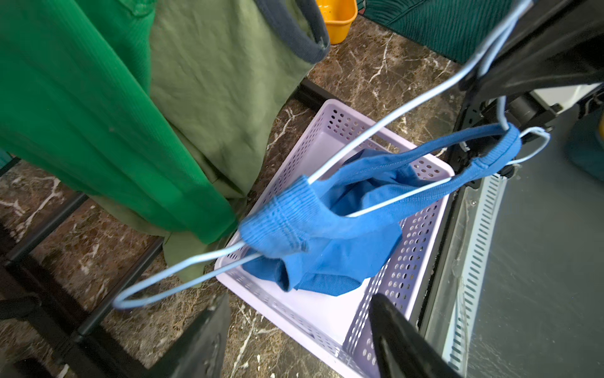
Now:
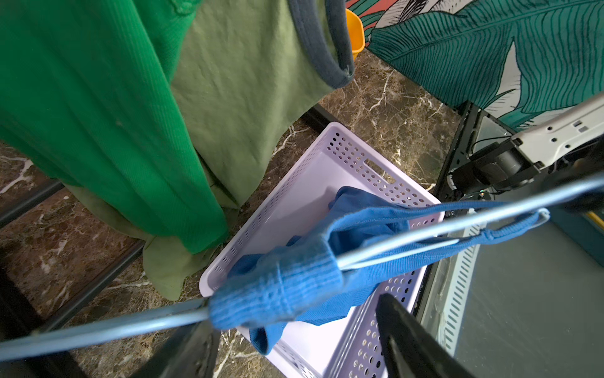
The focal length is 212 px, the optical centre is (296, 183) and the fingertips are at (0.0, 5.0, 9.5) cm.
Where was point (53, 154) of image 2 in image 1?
[70, 167]
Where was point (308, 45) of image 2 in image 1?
[276, 23]
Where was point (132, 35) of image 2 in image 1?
[90, 43]
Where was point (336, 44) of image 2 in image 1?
[307, 17]
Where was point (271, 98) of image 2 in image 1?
[250, 83]
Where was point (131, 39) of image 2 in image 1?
[91, 47]
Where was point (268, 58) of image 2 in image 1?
[239, 44]
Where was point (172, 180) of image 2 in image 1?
[175, 179]
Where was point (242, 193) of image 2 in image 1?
[245, 182]
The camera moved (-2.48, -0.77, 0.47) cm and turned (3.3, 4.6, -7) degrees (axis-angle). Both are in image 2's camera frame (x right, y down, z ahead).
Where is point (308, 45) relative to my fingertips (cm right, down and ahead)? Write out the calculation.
Match in image 1: (276, 23)
Lens distortion: small
Without the rotation = (276, 23) rotated by (-3.3, -4.6, 7) degrees = (278, 38)
Parallax in x = 278 - 308 = -30 px
Pixels from centre = 278 - 296 = -18 px
Depth = (focal length * move right - pixels from centre * move ahead) / parallax = (212 * (-2.48) - (-18) * 0.47) / (-30) = (-525.76 - (-8.46)) / (-30) = -517.3 / (-30) = 17.2 cm
Right of the camera: about 1.0 cm
Down from the camera: about -10.4 cm
From the fingertips = (right, down, depth) - fingertips = (1.0, -10.4, 17.2) - (0.0, 5.0, 9.5) = (1.0, -15.4, 7.7) cm
Between the fingers? no
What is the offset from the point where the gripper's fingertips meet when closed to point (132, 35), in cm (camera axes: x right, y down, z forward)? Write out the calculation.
Match in image 1: (90, 43)
Lens distortion: small
Without the rotation = (90, 43) rotated by (-3.3, -4.6, 7) degrees = (83, 24)
Parallax in x = 83 - 132 = -49 px
Pixels from centre = 83 - 296 = -213 px
Depth = (focal length * move right - pixels from centre * move ahead) / parallax = (212 * (-2.48) - (-213) * 0.47) / (-49) = (-525.76 - (-100.11)) / (-49) = -425.65 / (-49) = 8.7 cm
Right of the camera: about -6.8 cm
Down from the camera: about -5.7 cm
From the fingertips = (right, down, depth) - fingertips = (-6.8, -5.7, 8.7) - (0.0, 5.0, 9.5) = (-6.8, -10.7, -0.8) cm
Between the fingers? no
